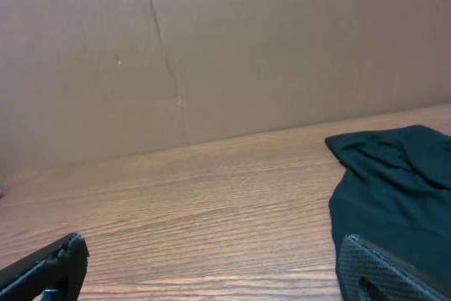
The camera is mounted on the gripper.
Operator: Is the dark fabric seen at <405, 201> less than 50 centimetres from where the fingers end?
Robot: Yes.
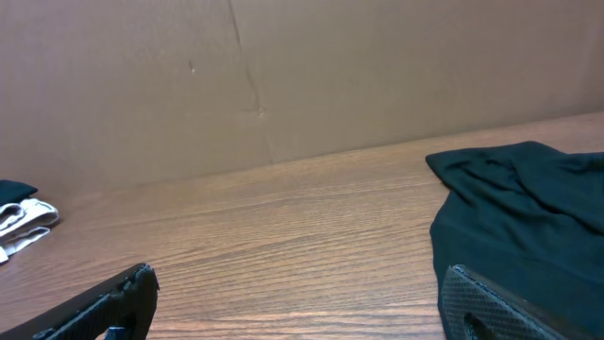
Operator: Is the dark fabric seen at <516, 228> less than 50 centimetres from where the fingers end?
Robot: Yes.
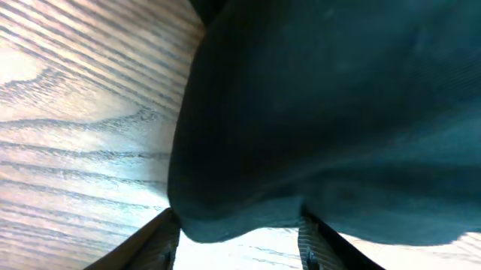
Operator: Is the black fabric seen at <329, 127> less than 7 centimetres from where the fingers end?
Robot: Yes.
